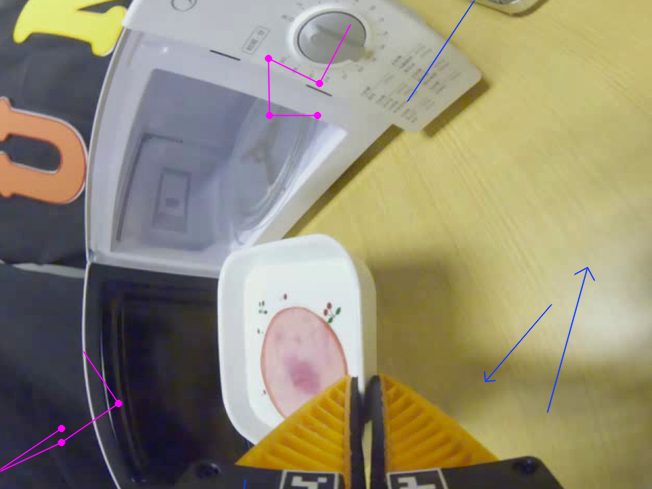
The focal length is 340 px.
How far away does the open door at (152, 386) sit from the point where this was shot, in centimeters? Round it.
34
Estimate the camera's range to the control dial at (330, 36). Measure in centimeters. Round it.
15
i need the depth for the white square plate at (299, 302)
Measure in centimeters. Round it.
20
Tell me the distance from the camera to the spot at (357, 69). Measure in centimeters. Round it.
18
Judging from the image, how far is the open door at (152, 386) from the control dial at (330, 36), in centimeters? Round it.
44
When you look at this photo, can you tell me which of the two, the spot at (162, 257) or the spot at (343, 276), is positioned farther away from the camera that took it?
spot at (162, 257)
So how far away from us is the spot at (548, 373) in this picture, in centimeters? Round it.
15
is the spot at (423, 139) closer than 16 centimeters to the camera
Nope
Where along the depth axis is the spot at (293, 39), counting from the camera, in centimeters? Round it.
15
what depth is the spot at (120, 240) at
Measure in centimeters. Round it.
36
